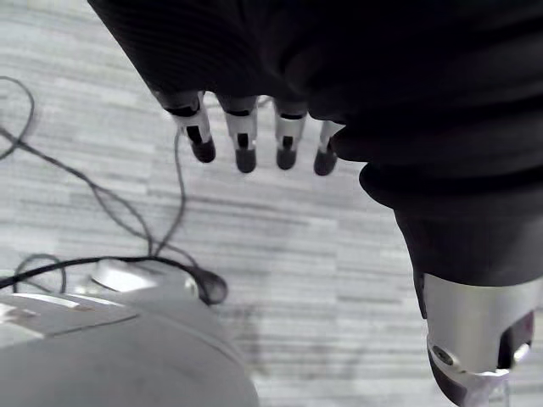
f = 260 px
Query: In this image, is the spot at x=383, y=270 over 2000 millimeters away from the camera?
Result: No.
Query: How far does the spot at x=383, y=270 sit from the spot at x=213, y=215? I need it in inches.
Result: 18.1 inches.
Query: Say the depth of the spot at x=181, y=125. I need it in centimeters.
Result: 14.4 centimeters.
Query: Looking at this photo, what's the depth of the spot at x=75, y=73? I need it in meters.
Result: 0.543 meters.
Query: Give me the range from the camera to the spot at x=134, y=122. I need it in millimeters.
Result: 550 millimeters.
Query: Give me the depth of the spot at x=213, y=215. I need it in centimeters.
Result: 60.2 centimeters.
